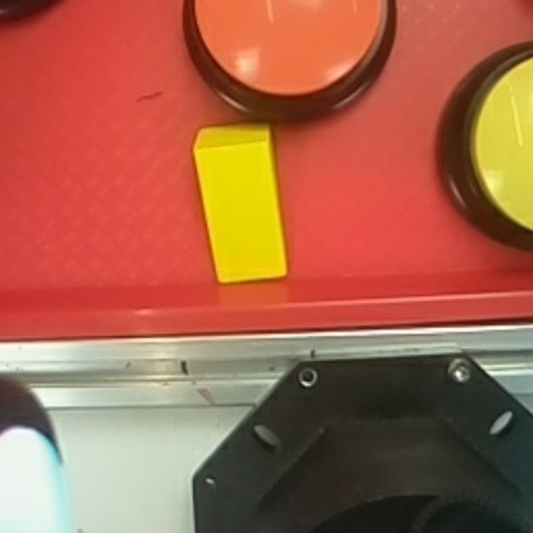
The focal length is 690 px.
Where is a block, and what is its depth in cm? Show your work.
Location: (241, 202)
Endpoints: (230, 126), (249, 281)
Span in pixels = sqrt((249 - 230)^2 + (281 - 126)^2) = 156 px
Physical span: about 6.3 cm
Depth = focal length * physical span / span in pixels = 690 * 6.3 / 156 = 27.9 cm
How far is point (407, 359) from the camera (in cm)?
27.1
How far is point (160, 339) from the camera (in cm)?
27.7
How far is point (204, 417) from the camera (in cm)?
27.7
